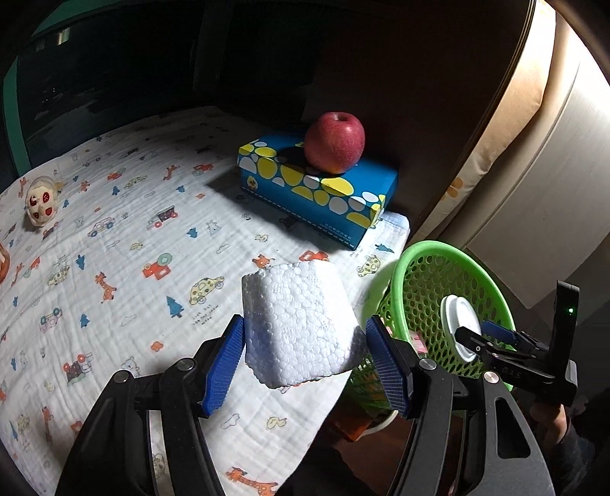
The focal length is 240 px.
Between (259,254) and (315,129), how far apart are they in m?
0.179

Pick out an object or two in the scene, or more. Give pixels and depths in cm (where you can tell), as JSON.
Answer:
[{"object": "patterned sheet", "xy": [114, 267], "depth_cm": 23.9}, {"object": "red apple", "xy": [334, 141], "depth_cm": 25.9}, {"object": "blue tissue box", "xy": [317, 191], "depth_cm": 29.6}, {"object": "white styrofoam block", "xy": [299, 324], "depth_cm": 10.6}, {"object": "small plush toy", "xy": [40, 200]}, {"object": "green mesh basket", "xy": [400, 282]}]

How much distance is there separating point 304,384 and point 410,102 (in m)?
0.421

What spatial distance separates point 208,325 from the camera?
0.767 ft

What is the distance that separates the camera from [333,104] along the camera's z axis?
35.8 cm

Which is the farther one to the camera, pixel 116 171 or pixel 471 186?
pixel 471 186

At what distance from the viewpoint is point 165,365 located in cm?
19.3

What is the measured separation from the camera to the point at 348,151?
0.878ft

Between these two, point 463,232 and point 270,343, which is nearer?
point 270,343

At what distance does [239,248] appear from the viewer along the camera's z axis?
0.306m

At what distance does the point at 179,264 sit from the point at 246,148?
0.191 metres

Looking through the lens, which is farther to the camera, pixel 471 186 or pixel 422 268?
pixel 471 186

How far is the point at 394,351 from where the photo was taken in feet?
0.262

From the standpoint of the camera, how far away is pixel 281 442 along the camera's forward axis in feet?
0.561

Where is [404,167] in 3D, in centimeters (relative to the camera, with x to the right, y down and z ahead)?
(17.6, -16.2, 36.4)

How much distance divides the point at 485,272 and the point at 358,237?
0.246 m

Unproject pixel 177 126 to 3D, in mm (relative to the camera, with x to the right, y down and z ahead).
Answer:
(-343, -362, 494)

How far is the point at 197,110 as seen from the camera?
0.559m
